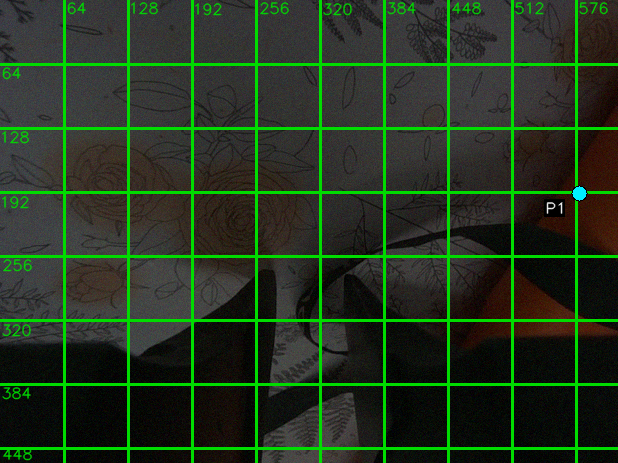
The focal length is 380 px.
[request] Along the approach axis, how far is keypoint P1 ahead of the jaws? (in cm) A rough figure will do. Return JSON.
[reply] {"value_cm": 2}
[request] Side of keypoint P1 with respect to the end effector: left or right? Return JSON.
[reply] {"value": "right"}
